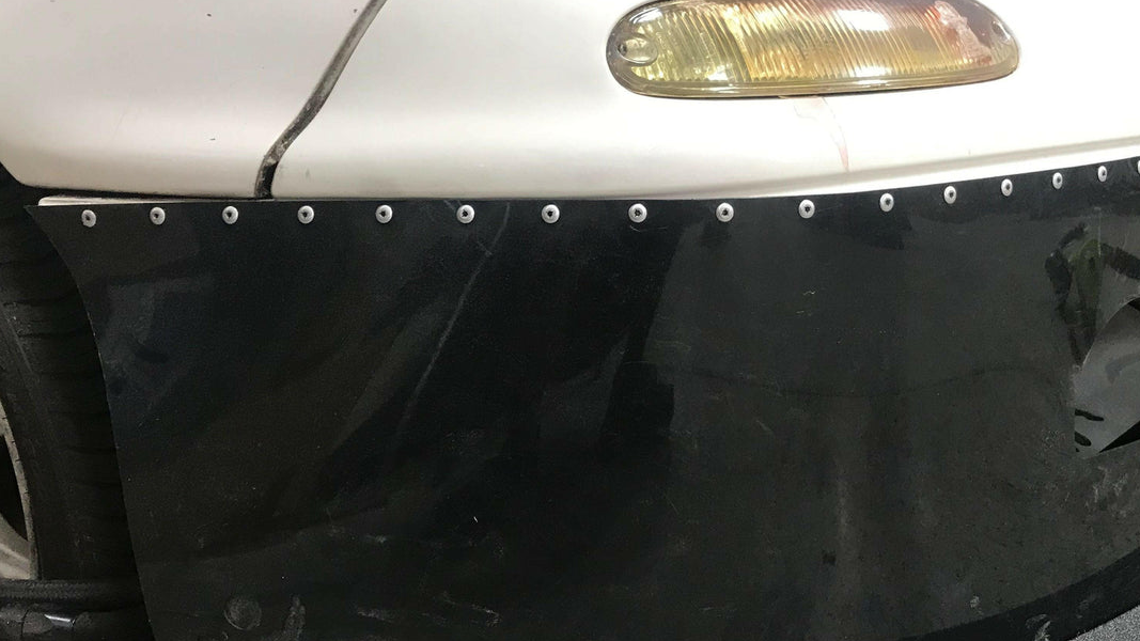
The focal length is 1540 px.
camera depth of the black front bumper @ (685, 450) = 816 mm
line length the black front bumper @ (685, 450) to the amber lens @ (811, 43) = 223 mm
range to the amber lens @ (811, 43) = 805 mm
